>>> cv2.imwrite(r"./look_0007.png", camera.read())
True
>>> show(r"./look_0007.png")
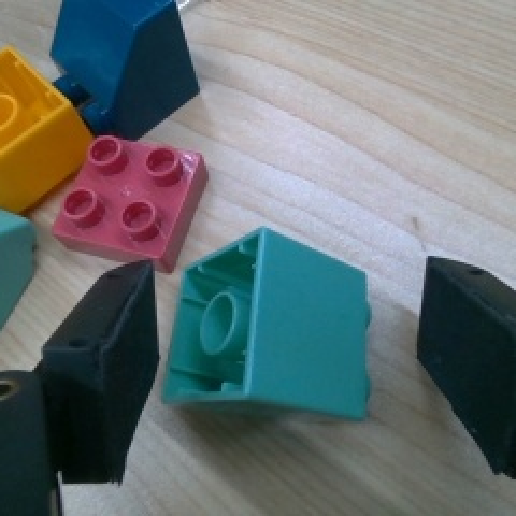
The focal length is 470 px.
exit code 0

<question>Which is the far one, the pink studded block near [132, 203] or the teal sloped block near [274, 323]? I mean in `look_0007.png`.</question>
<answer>The pink studded block, by depth.</answer>
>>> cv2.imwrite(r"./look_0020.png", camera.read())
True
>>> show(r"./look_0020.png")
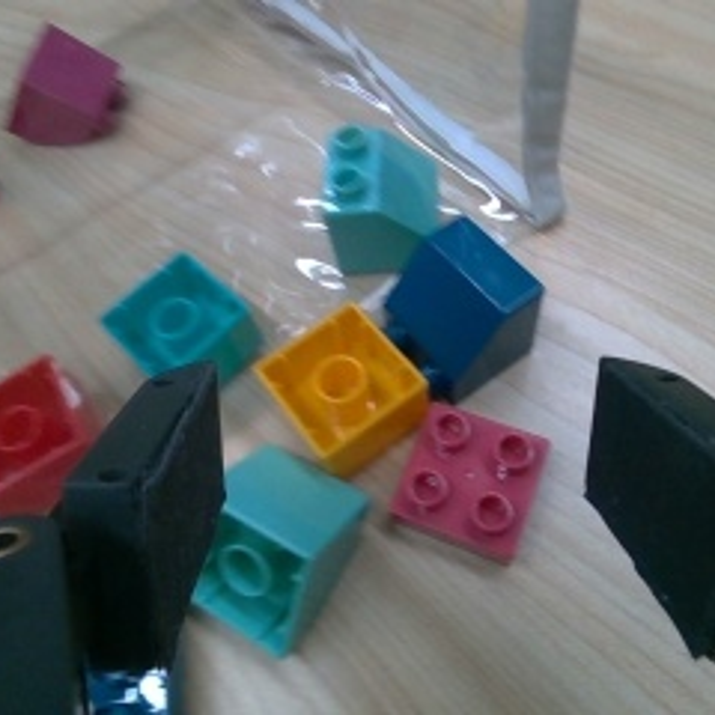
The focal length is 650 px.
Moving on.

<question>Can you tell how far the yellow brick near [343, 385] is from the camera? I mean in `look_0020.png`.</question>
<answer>I'd say 16.6 cm.</answer>
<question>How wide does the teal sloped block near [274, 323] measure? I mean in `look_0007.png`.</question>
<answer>That'd be about 3.7 cm.</answer>
